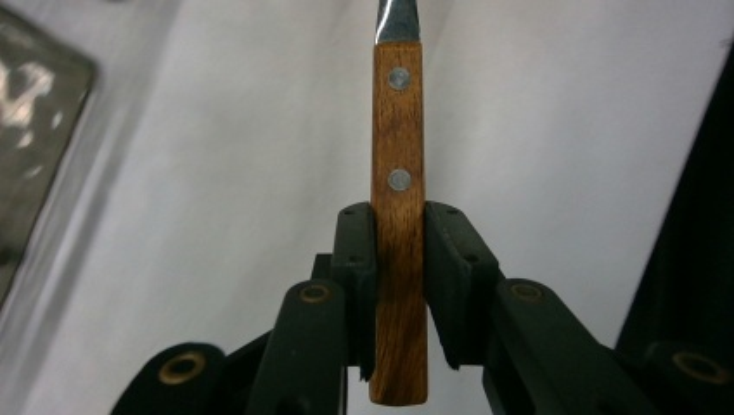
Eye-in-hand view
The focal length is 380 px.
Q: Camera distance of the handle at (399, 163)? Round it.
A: Somewhere near 0.08 meters.
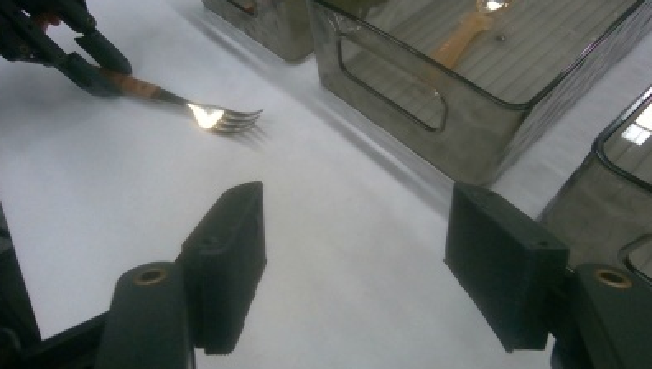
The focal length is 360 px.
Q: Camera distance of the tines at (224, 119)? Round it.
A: Somewhere near 0.27 meters.
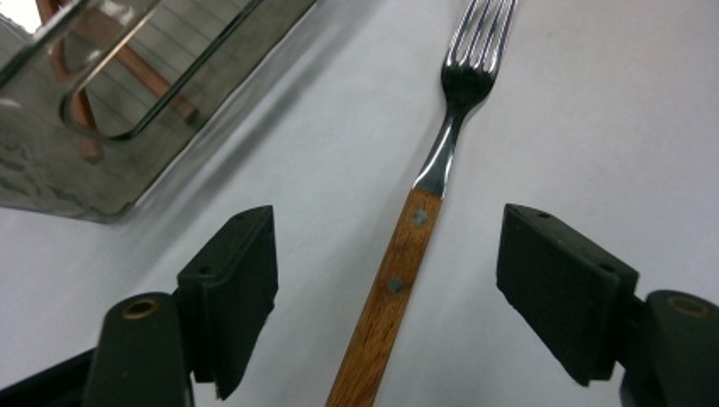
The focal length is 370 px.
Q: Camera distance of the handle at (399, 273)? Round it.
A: Somewhere near 0.14 meters.
